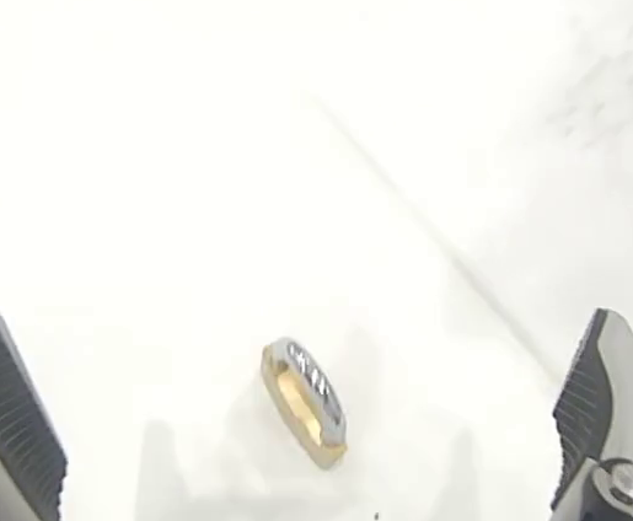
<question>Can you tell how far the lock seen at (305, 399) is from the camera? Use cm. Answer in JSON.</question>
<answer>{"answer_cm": 20.8}</answer>
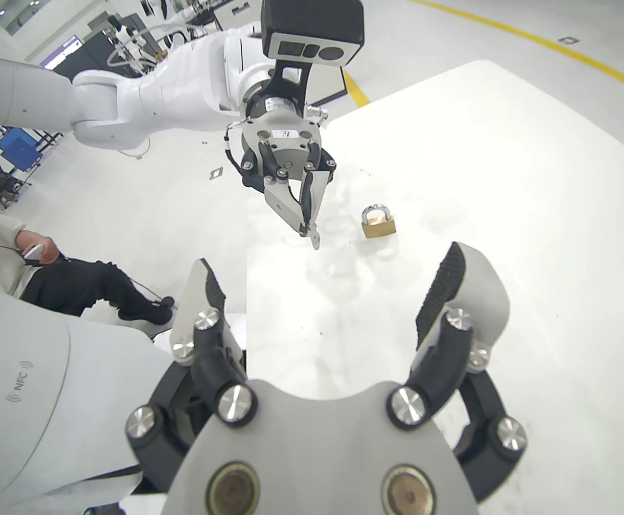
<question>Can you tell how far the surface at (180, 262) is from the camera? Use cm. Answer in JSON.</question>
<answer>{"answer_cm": 159.5}</answer>
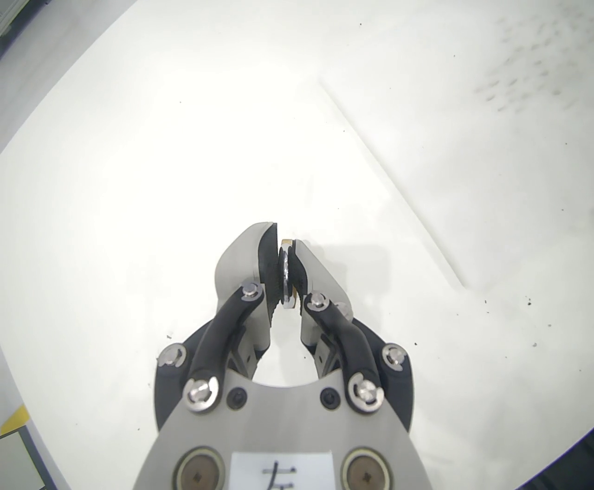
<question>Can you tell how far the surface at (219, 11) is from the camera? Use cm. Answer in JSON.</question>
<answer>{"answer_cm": 20.8}</answer>
